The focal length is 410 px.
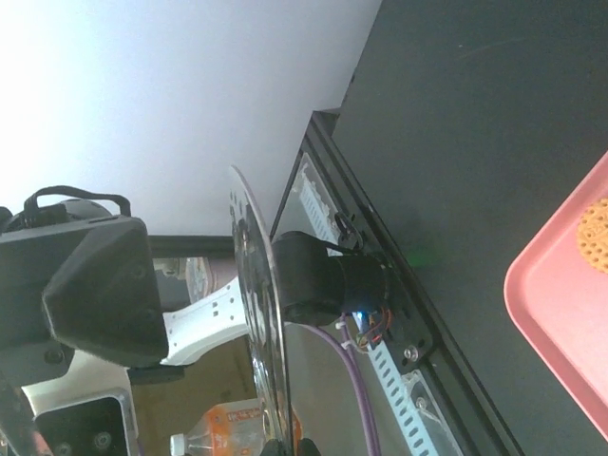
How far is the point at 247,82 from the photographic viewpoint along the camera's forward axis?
0.596 m

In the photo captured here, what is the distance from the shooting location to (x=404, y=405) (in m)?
0.436

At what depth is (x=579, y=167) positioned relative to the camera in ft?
0.917

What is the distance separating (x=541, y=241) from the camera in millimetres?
294

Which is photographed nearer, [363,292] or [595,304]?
[595,304]

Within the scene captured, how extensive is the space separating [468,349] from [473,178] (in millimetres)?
149

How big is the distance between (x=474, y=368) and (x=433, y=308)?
66 millimetres

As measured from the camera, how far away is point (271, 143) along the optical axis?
0.683m

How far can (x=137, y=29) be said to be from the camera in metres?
0.505

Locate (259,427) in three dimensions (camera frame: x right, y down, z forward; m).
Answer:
(-0.069, 0.309, 0.629)

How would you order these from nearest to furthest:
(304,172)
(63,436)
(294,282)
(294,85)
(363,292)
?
(63,436), (294,282), (363,292), (294,85), (304,172)

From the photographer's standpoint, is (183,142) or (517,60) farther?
(183,142)

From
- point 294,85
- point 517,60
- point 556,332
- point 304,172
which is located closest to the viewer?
point 556,332

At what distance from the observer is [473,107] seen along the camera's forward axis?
36.4 centimetres

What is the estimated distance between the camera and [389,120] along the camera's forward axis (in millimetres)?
475

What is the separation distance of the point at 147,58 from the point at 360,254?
0.376 meters

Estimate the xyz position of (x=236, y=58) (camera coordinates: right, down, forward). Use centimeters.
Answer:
(-9.5, -23.6, 56.7)

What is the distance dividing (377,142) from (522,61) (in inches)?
7.69

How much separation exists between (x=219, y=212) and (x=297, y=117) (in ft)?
0.756

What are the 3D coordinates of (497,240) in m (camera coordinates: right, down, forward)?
(0.156, 0.010, 0.339)

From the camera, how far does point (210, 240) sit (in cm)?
78.0

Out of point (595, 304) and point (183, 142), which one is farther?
point (183, 142)

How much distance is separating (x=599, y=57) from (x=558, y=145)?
0.191 feet
